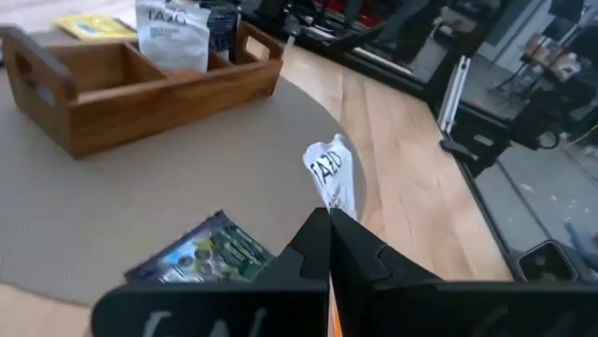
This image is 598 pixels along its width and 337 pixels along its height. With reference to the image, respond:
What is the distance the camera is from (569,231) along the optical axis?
232.9 centimetres

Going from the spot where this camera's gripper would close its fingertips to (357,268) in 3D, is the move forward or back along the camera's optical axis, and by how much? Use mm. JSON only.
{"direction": "back", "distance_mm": 42}

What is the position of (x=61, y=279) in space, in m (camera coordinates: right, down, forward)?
(-0.129, 0.058, 0.161)

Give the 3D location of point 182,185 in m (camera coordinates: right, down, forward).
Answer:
(-0.094, 0.011, 0.238)

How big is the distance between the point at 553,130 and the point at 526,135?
4.9cm

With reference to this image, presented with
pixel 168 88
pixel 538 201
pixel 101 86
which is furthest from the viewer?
pixel 538 201

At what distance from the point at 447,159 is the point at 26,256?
48.1cm

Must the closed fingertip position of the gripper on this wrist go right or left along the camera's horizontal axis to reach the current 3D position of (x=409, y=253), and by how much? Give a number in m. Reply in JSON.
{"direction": "right", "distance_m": 0.090}

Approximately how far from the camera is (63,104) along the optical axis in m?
0.19

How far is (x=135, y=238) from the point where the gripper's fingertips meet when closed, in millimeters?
146

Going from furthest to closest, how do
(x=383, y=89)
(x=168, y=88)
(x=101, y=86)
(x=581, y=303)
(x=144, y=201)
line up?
(x=383, y=89), (x=101, y=86), (x=168, y=88), (x=144, y=201), (x=581, y=303)

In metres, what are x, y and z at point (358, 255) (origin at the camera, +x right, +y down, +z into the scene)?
(0.013, 0.020, 0.071)

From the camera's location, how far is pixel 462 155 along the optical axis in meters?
0.48

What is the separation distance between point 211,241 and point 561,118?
2.439 ft

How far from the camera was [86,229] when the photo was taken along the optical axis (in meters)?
0.18

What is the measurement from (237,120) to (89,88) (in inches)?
5.33

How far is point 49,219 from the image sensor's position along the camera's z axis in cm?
18.2

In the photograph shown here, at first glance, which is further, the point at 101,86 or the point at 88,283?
the point at 101,86

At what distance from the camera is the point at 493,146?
663 millimetres

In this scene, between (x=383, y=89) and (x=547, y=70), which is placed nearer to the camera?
(x=383, y=89)

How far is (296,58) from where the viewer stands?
53.8 cm

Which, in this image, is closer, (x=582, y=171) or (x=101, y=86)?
(x=101, y=86)

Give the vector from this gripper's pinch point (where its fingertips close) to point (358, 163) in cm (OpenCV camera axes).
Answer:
(5.7, -2.9, 24.9)

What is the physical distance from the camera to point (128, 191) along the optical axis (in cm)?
21.6

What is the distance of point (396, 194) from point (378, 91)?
0.962 ft

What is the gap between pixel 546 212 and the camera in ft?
7.95

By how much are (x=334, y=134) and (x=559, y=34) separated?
4.64 metres
